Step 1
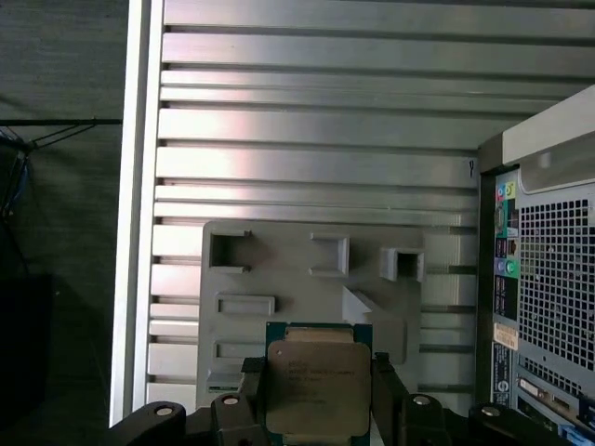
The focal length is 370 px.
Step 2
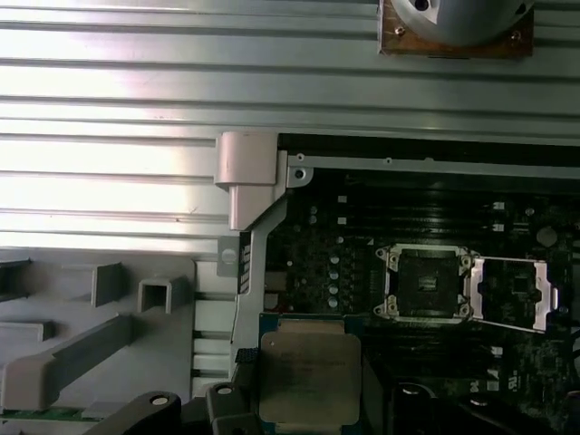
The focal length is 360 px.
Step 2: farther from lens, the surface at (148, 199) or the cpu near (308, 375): The surface at (148, 199)
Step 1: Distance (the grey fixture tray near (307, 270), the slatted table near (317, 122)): 6.0 in
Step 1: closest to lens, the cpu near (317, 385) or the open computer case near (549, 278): The cpu
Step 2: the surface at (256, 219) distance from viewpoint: 8.2 in
